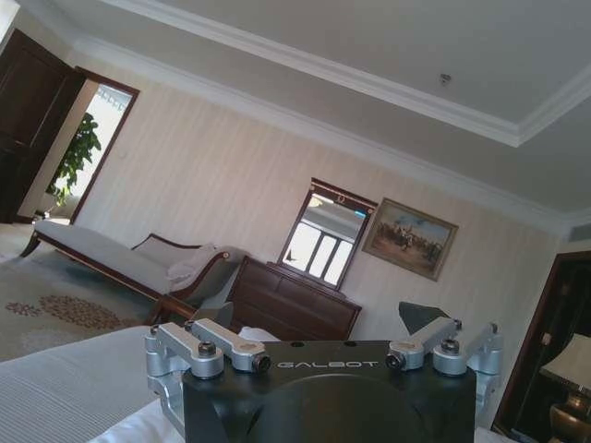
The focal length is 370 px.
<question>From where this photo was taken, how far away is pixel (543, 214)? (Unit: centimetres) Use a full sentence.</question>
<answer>Pixel (543, 214) lies at roughly 360.2 centimetres from the camera.</answer>
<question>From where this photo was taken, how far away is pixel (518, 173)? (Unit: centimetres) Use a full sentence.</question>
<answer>Pixel (518, 173) lies at roughly 318.0 centimetres from the camera.</answer>
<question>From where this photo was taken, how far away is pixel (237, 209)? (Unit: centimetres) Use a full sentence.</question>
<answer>Pixel (237, 209) lies at roughly 394.6 centimetres from the camera.</answer>
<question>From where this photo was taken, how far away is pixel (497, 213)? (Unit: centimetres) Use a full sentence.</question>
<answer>Pixel (497, 213) lies at roughly 365.6 centimetres from the camera.</answer>
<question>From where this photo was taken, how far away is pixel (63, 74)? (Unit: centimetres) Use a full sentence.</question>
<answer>Pixel (63, 74) lies at roughly 417.3 centimetres from the camera.</answer>
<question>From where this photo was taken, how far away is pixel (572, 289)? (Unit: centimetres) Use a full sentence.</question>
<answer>Pixel (572, 289) lies at roughly 331.1 centimetres from the camera.</answer>
